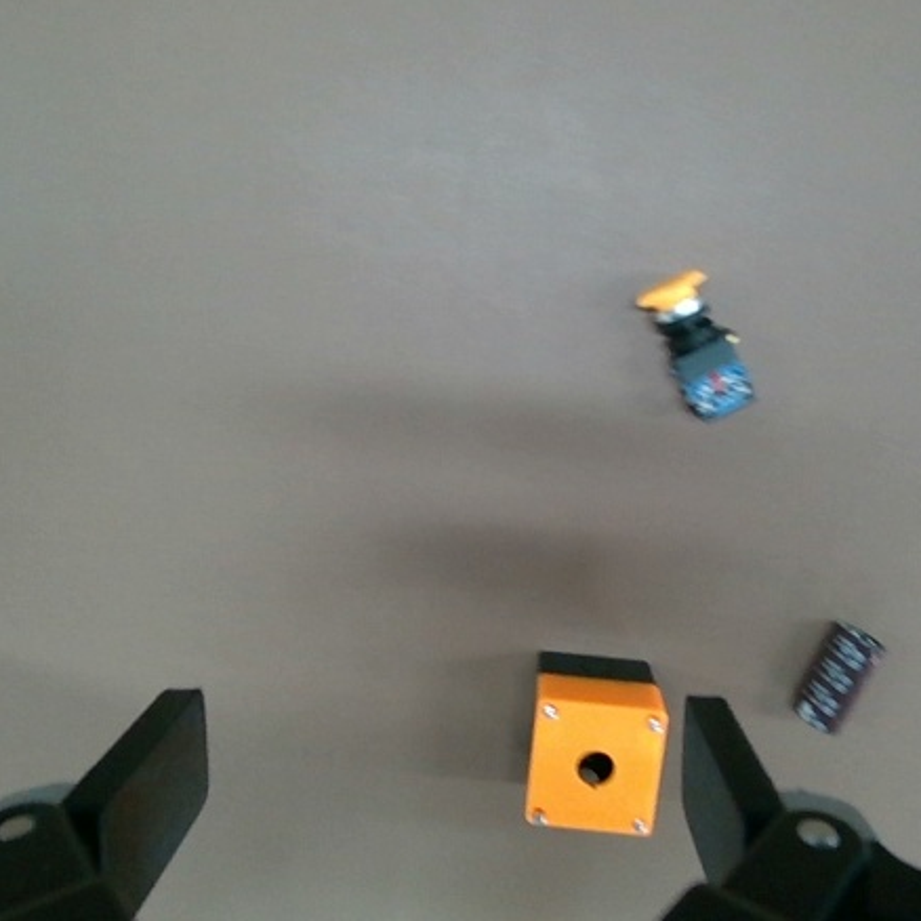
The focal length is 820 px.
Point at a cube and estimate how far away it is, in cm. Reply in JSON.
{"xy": [598, 751], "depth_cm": 46.1}
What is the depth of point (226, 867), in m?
0.54
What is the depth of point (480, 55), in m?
0.45
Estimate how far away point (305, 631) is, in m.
0.51
